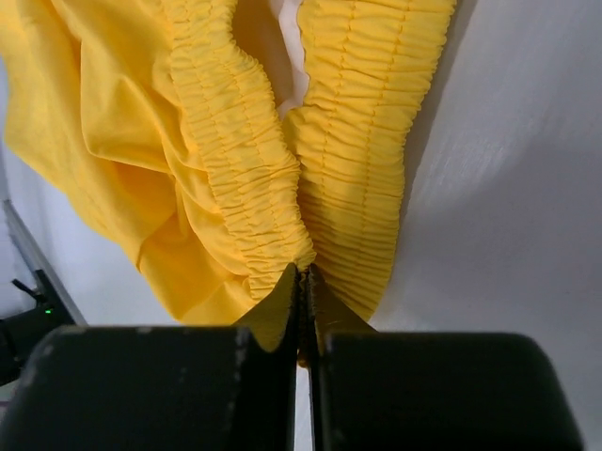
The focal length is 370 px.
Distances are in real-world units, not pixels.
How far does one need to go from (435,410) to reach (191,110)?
0.146 meters

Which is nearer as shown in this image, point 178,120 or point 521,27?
point 521,27

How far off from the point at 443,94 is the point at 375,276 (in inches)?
2.85

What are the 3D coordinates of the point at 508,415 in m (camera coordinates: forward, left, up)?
(0.026, -0.015, -0.016)

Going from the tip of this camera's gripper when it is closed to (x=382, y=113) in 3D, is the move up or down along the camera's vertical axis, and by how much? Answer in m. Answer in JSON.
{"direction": "up", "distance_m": 0.048}

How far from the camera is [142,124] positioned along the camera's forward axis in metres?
0.188

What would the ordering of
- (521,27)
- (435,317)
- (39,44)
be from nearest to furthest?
(521,27) < (435,317) < (39,44)

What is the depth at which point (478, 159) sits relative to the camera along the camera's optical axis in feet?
0.406

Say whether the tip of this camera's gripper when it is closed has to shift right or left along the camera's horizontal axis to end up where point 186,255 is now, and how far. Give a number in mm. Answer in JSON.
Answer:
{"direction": "left", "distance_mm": 67}

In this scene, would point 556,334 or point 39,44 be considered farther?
point 39,44

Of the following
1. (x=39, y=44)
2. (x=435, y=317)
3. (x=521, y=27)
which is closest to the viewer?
(x=521, y=27)

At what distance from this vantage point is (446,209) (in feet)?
0.443

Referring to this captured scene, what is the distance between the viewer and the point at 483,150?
122mm

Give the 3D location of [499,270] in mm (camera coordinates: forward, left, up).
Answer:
(127, -69, -23)

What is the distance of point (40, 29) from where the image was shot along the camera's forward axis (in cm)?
21.0

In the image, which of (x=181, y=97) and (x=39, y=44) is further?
(x=39, y=44)

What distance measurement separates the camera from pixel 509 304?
0.127 metres

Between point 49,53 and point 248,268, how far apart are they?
7.22 inches

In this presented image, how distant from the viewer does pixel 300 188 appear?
140mm

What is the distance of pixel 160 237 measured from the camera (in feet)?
0.655

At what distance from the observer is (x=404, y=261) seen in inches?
5.97

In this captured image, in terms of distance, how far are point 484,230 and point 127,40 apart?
0.184 meters

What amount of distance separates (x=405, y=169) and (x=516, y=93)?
1.77 inches

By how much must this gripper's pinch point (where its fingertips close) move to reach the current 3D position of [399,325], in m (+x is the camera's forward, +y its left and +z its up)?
(0.011, -0.043, -0.037)

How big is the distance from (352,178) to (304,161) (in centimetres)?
2.0

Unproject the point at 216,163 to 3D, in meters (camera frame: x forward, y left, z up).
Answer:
(0.148, 0.037, 0.018)

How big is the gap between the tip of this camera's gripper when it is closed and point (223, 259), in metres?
0.047
